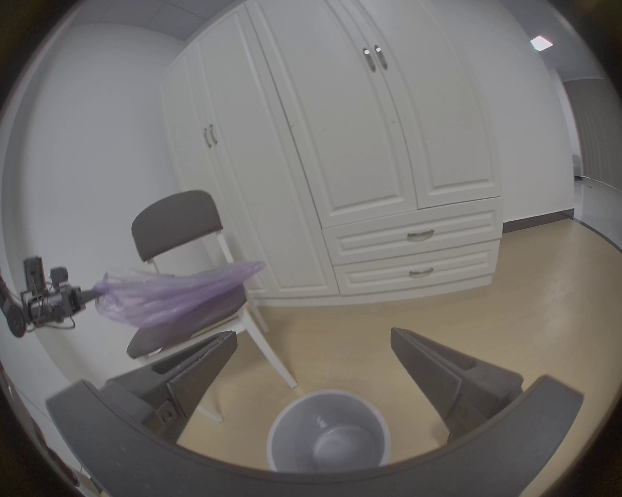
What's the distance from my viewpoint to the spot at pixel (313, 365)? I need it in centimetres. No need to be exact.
~59 cm
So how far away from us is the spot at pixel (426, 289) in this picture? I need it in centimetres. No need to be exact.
~70 cm
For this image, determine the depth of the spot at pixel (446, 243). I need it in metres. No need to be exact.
~0.58 m
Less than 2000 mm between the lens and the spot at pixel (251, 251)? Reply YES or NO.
YES
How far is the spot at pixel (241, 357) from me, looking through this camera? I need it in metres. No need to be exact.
~0.71 m
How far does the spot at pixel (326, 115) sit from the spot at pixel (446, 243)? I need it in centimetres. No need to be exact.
~69 cm
